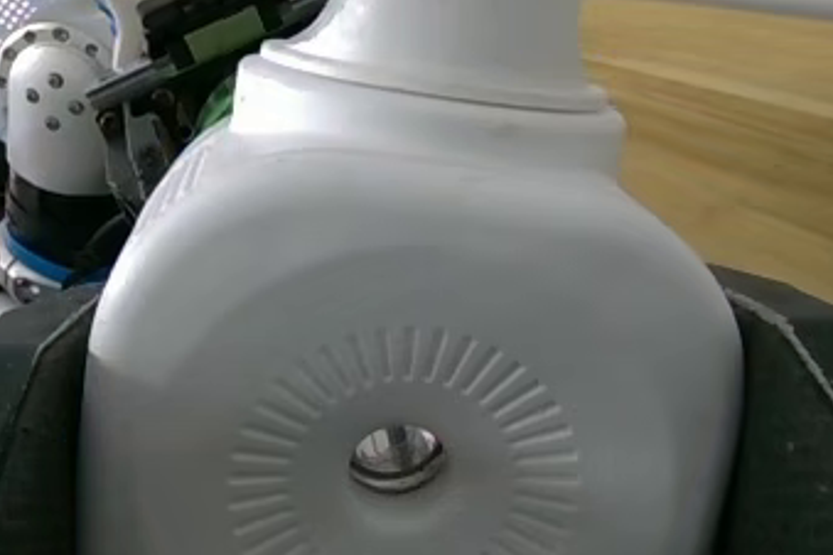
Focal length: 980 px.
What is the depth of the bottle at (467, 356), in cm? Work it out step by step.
Actual size ≈ 5.4 cm
Endpoints: (95, 316), (740, 387)
Apparent size = √((740 − 95)² + (387 − 316)²) = 649 px
Distance = focal length × actual size / apparent size = 980 × 5.4 / 649 = 8.2 cm
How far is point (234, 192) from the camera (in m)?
0.078
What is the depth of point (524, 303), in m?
0.078
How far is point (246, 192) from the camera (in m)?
0.077
